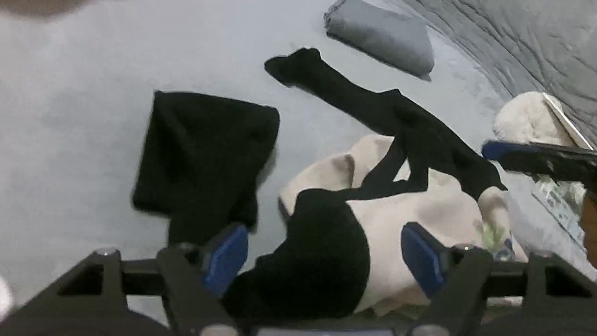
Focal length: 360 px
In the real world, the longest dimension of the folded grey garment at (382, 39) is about 19.7 cm.
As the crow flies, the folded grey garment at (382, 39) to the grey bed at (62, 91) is 47.0 cm.
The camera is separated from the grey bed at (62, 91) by 23.6 cm.
